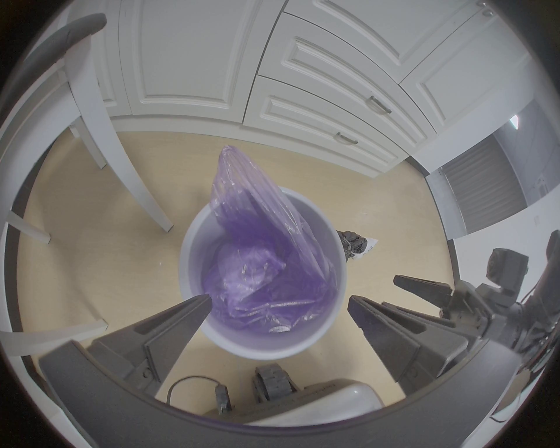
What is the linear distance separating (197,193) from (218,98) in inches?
11.77

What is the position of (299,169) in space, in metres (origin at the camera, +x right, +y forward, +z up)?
(0.079, 0.596, 0.225)

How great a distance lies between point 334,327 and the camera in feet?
1.40

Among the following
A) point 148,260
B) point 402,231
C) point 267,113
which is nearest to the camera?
point 148,260

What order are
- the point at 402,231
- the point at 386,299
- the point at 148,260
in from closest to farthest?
the point at 148,260 < the point at 386,299 < the point at 402,231

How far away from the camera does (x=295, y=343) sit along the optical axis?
0.16 meters

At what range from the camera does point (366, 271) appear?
556mm

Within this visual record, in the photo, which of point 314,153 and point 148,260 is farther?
point 314,153

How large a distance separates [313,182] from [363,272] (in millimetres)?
421

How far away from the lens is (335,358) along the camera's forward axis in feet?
1.27

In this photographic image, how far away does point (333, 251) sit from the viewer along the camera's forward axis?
236 mm

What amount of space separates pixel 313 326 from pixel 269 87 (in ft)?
1.84

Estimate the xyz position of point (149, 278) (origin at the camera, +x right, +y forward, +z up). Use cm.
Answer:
(-32.5, 29.1, -13.3)

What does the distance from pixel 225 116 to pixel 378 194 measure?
0.87 meters

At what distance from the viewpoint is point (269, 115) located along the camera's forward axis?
434 mm

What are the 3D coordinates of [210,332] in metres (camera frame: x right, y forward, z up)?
(-0.072, 0.128, -0.113)

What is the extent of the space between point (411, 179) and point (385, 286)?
4.369 ft

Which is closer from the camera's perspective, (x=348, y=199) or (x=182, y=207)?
(x=182, y=207)

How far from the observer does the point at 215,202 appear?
0.17 metres

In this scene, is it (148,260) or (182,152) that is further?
(182,152)

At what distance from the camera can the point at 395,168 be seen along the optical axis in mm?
1108

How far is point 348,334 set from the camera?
17.14 inches

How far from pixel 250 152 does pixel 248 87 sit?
23.6 centimetres
